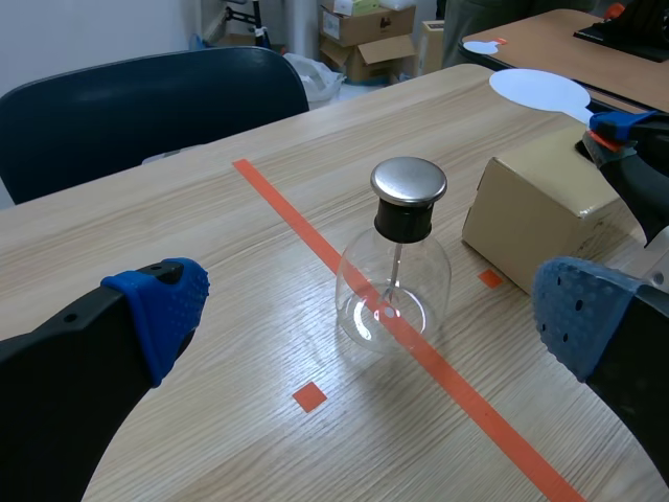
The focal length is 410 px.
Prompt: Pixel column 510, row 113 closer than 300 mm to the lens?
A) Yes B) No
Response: B) No

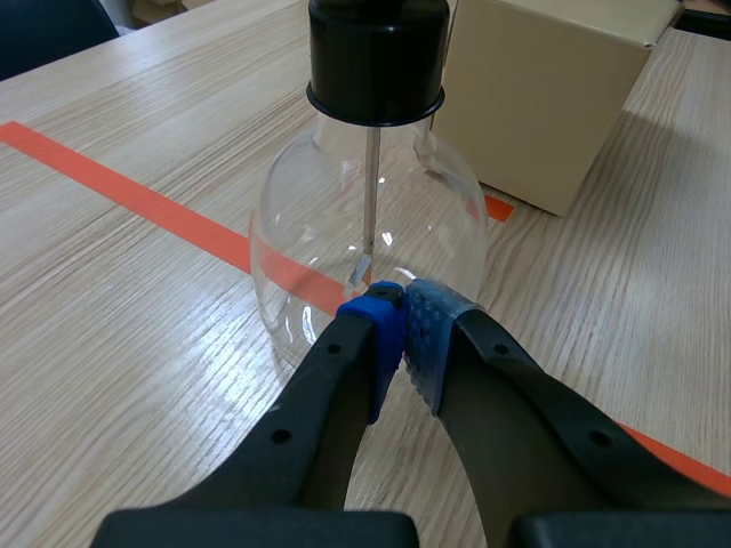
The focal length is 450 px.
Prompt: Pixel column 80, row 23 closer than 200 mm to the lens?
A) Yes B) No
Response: B) No

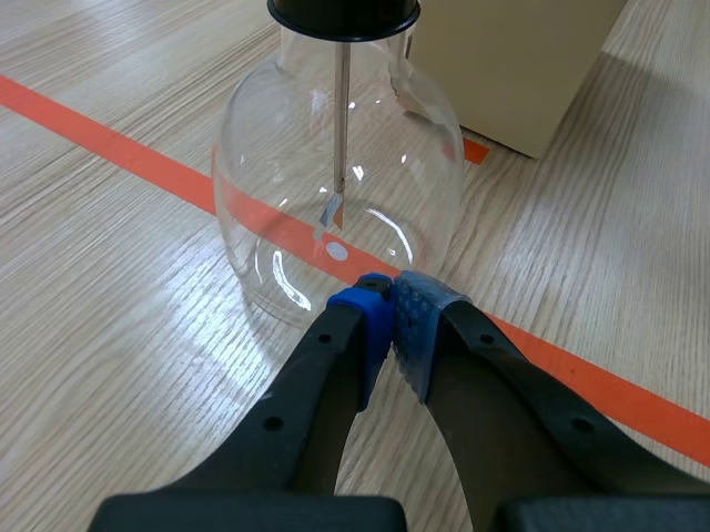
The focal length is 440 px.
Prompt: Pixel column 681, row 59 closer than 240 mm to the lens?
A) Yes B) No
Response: B) No

